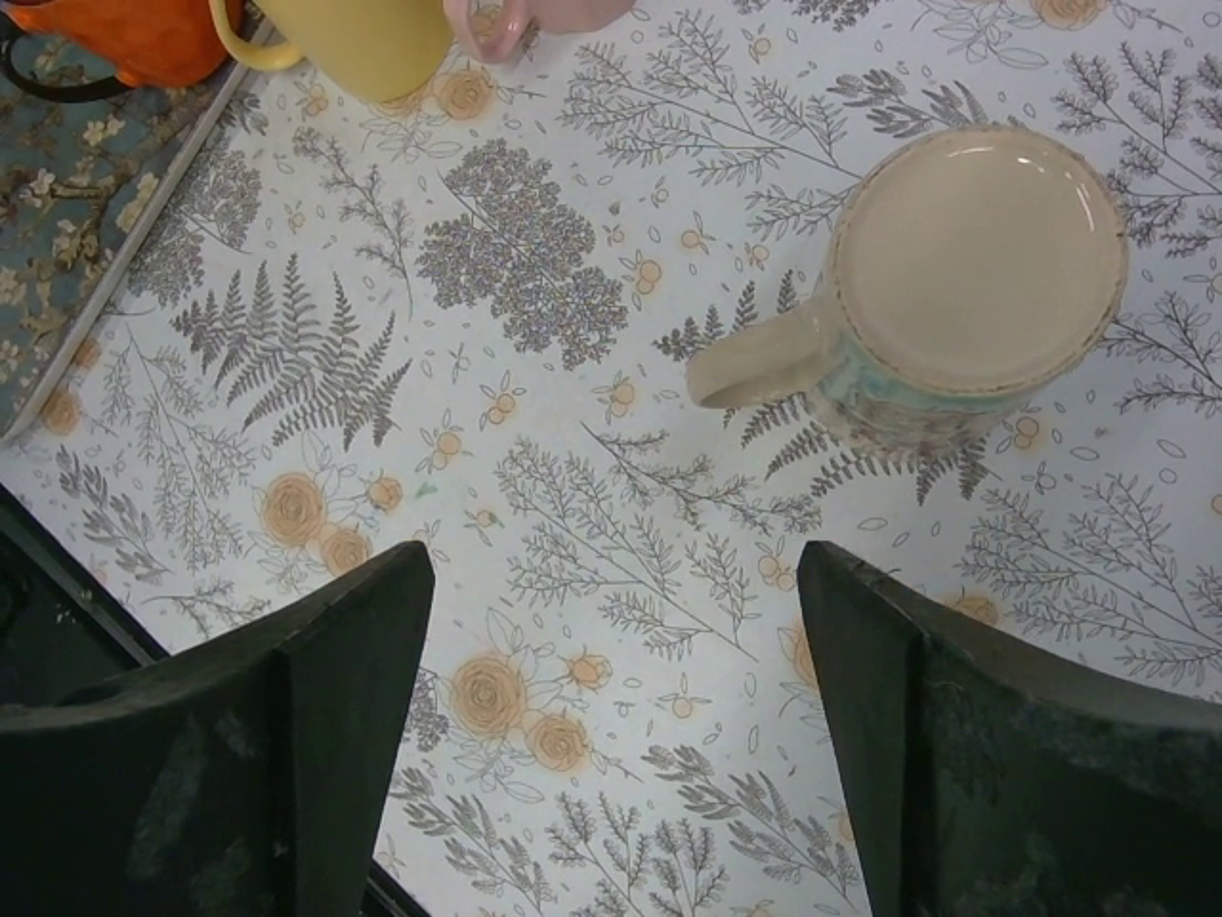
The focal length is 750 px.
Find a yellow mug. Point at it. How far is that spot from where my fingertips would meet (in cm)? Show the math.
Where the fingertips would meet: at (609, 564), depth ≈ 14.9 cm
Yellow mug: at (379, 48), depth ≈ 36.2 cm
Forward = object depth − fingertip depth = 36.2 − 14.9 = 21.3 cm
Right of the fingertips ≈ -11.5 cm
Down from the fingertips ≈ -22.3 cm
Distance = √(forward² + right² + down²) = √(21.3² + (-11.5)² + (-22.3)²) = 32.9 cm
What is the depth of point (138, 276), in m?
0.436
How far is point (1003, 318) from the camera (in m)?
0.194
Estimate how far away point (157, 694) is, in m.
0.074
